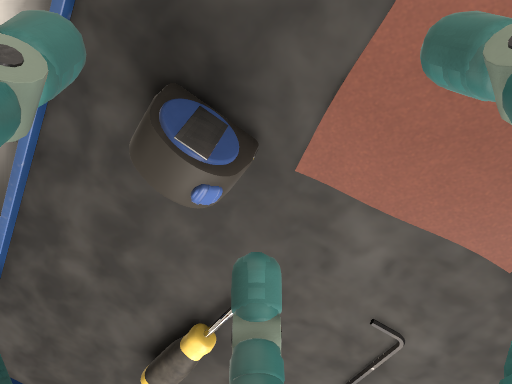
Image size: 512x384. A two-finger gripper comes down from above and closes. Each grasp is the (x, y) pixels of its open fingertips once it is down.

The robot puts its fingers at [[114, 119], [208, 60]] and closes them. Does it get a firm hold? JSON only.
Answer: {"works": false, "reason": "slips"}

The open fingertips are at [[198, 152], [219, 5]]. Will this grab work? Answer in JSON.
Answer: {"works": false, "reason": "finger_hits_object"}

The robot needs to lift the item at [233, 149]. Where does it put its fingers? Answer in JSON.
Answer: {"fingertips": [[135, 109], [241, 187]]}

